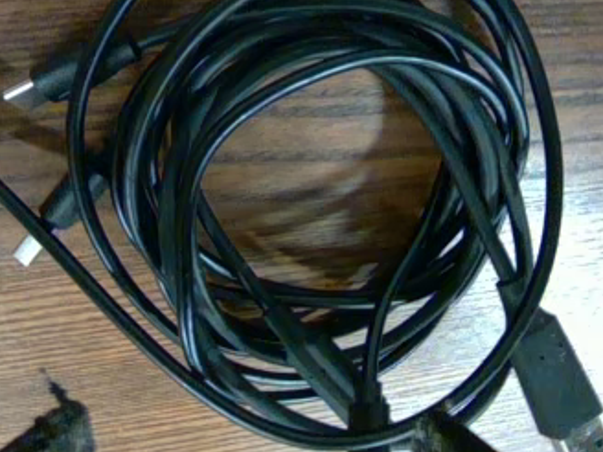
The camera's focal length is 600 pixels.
**distance camera the point at 392,237**
Maybe 16.2 centimetres.

**Estimate depth: the point at 438,179.**
15.2 centimetres from the camera.

**If you measured straight from the point at 546,45 to the point at 192,26 with a ruler, what would you get?**
About 9.0 centimetres.

**What is the depth value of the point at 363,381?**
Roughly 13.5 centimetres.

**Estimate the distance between the camera and the point at 192,26.**
I'd estimate 11.2 centimetres.

**Depth estimate for the point at 254,50, please.**
Close to 12.2 centimetres.

**Quick one: depth of the point at 546,45?**
Estimated at 15.0 centimetres.

**Not the pixel distance, the real one: how far is the point at 568,438 from the point at 392,237?**
~6.2 centimetres

